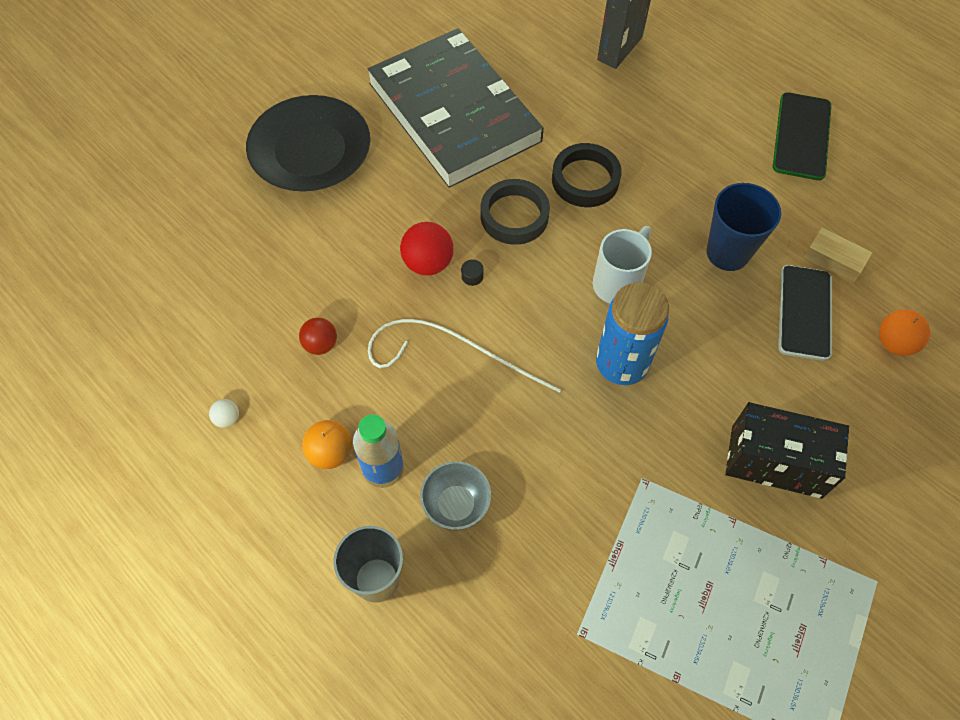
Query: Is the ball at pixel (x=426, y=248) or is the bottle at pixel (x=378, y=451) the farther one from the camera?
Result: The ball, I'd say.
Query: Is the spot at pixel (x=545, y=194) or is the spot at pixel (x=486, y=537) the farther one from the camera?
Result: The spot at pixel (x=545, y=194), I'd say.
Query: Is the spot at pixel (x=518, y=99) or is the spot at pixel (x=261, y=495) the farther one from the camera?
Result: The spot at pixel (x=518, y=99), I'd say.
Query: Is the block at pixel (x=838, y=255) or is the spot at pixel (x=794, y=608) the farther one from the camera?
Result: The block at pixel (x=838, y=255), I'd say.
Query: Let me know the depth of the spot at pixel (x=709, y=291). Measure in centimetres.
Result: Roughly 122.0 centimeters from the viewpoint.
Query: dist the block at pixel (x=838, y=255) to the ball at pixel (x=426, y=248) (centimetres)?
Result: That's roughly 56.9 centimeters.
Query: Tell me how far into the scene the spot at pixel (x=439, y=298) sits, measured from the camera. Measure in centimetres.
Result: Around 121.2 centimeters.
